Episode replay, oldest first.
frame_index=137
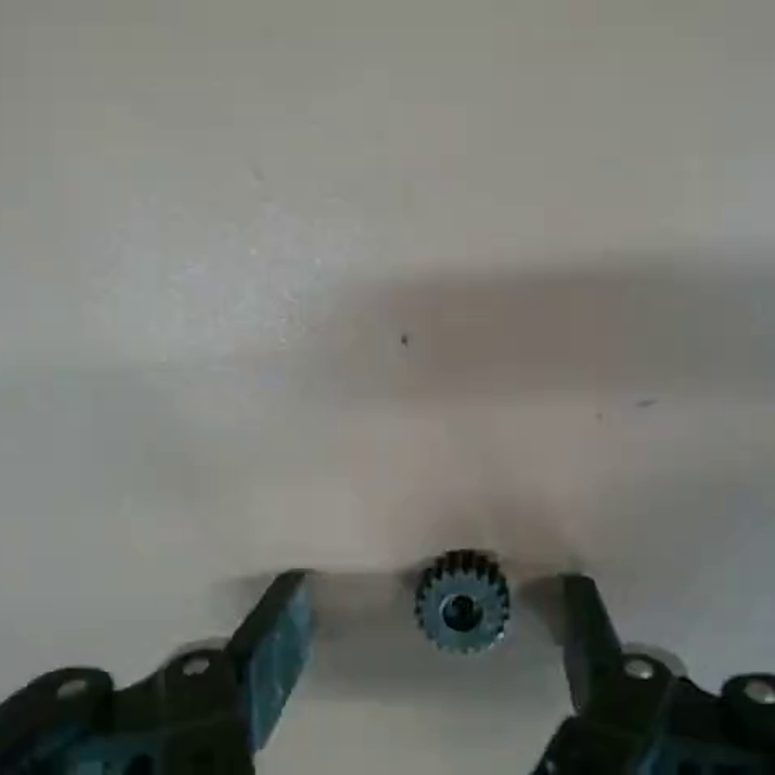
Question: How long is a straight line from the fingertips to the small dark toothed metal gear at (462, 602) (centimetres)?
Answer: 1.2

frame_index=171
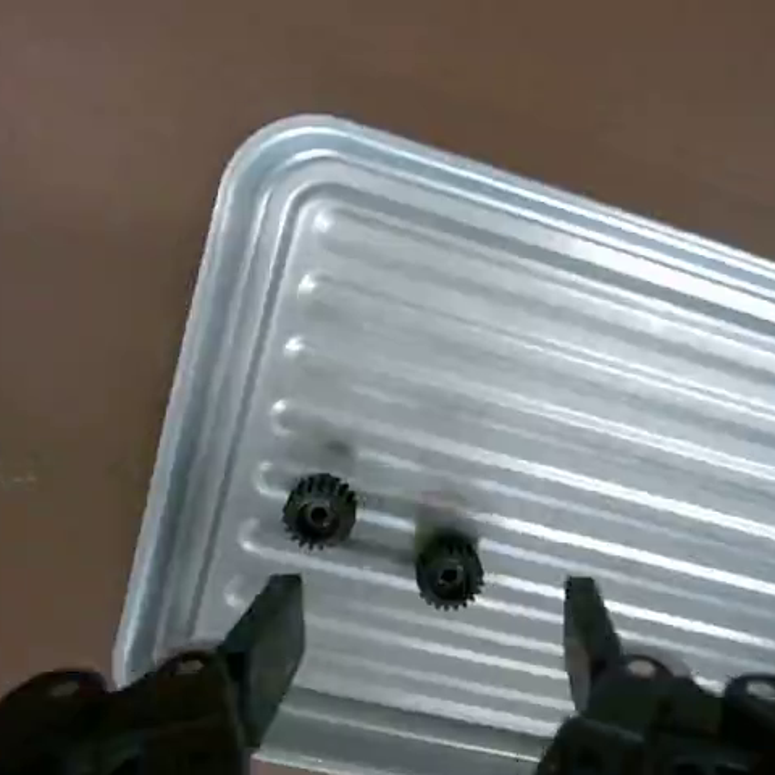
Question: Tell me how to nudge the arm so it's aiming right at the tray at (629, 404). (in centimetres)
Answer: 5.9 right, 4.2 up

